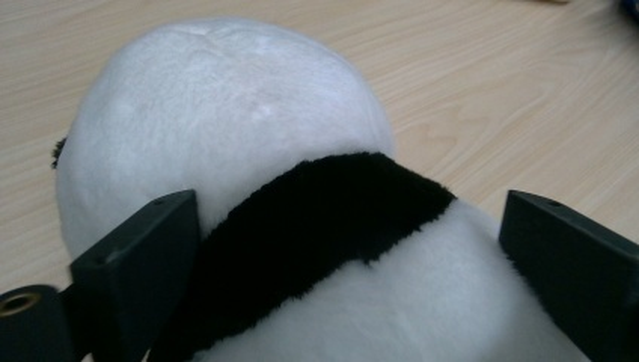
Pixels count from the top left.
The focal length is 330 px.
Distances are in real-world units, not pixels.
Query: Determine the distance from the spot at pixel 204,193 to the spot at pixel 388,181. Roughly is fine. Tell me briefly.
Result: My estimate is 5 cm.
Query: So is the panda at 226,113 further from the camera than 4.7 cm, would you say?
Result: yep
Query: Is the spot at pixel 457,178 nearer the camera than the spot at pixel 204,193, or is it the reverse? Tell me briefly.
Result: The spot at pixel 204,193 is closer.
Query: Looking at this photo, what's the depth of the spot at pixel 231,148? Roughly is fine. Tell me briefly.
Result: Approximately 8 cm.
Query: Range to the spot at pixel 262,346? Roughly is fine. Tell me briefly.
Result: Depth: 7 cm.
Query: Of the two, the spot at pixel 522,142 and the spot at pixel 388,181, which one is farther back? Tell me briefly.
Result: The more distant is the spot at pixel 522,142.
